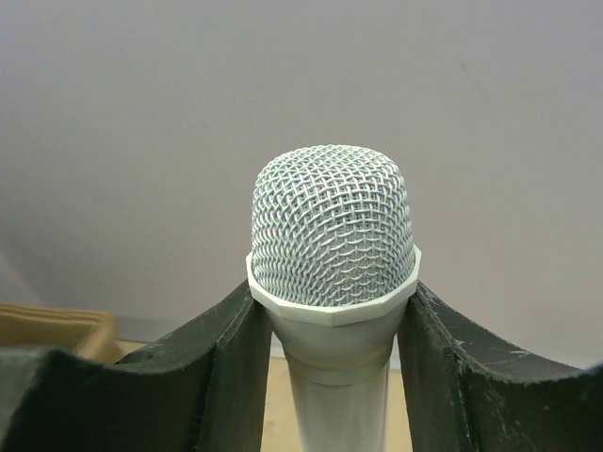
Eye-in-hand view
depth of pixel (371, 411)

Approximately 14.3 cm.

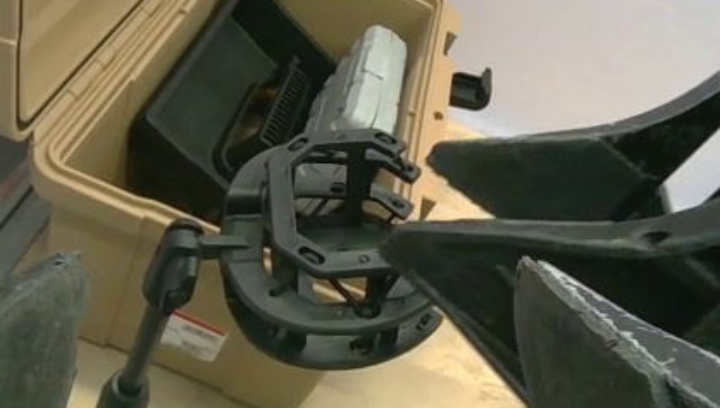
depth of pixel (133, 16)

Approximately 51.7 cm.

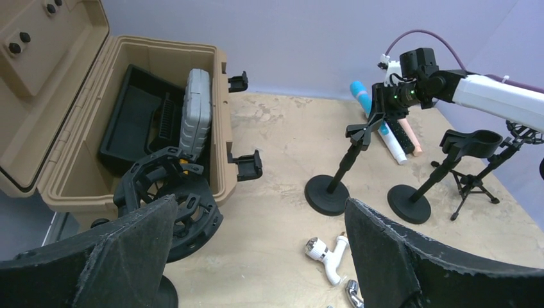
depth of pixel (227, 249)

Approximately 52.0 cm.

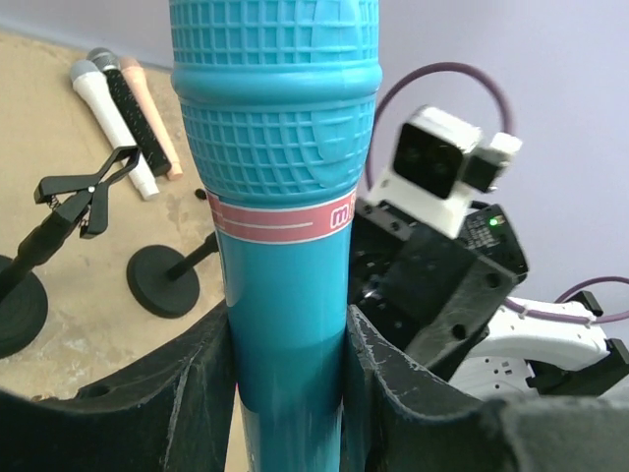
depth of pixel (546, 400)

Approximately 3.4 cm.

